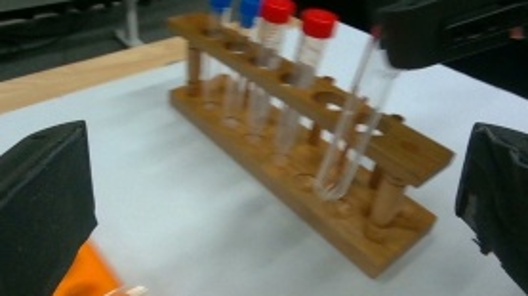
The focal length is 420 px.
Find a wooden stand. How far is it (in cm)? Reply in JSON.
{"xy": [372, 224], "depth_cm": 25.4}
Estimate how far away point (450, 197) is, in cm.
31.7
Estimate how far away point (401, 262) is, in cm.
26.5
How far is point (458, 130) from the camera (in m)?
0.39
